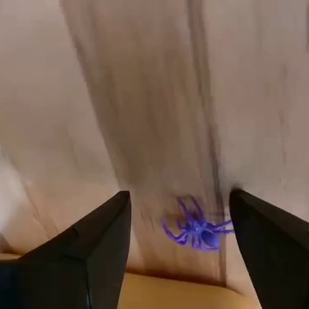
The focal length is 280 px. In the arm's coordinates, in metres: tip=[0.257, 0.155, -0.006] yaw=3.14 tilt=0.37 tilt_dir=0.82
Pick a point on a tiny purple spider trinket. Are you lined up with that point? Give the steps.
Tiny purple spider trinket: pixel (196, 231)
Where the gripper would land: (187, 195)
Gap right in the image ≈ 0.005 m
Gap up in the image ≈ -0.020 m
Image right, in the arm's axes = (cos(yaw), sin(yaw)) = (cos(3.14), sin(3.14)) = (-1.000, 0.002)
Image up, in the arm's axes = (-sin(yaw), cos(yaw)) = (-0.002, -1.000)
Move = gap right * image right + gap up * image up = 0.005 * (-1.000, 0.002) + (-0.020) * (-0.002, -1.000) = (-0.005, 0.020) m
Goal = tip + move = (0.257, 0.155) + (-0.005, 0.020) = (0.252, 0.175) m
Distance to move = sqrt((-0.005)^2 + 0.020^2) = 0.021 m
Lined up (within 0.02 m)? 0.021 >= 0.02, so no
